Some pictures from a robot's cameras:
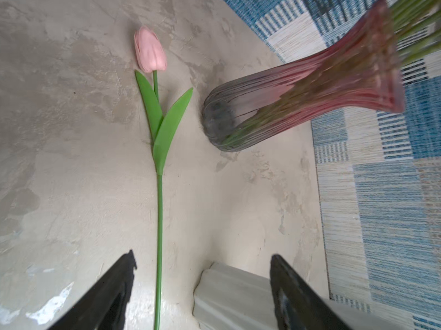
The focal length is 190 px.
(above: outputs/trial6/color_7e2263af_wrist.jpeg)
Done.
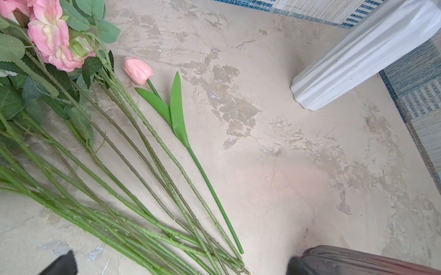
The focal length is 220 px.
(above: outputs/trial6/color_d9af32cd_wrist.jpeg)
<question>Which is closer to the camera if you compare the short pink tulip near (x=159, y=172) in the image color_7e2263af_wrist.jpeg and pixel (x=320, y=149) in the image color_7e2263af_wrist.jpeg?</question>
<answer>The short pink tulip near (x=159, y=172) in the image color_7e2263af_wrist.jpeg</answer>
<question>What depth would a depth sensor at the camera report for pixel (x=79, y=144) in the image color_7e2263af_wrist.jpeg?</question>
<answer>6.5 in</answer>
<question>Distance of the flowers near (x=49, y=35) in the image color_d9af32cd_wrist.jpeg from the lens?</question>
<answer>8.3 in</answer>
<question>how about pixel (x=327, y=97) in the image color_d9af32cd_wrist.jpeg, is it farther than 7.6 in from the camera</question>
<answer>Yep</answer>
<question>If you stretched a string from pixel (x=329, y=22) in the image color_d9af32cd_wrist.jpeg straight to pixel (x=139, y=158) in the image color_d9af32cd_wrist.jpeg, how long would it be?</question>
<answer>26.5 in</answer>
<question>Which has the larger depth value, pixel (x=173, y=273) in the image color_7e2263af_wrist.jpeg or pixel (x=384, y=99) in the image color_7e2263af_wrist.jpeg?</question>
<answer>Pixel (x=173, y=273) in the image color_7e2263af_wrist.jpeg</answer>
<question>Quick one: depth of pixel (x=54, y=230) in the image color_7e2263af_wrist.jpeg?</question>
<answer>5.7 in</answer>
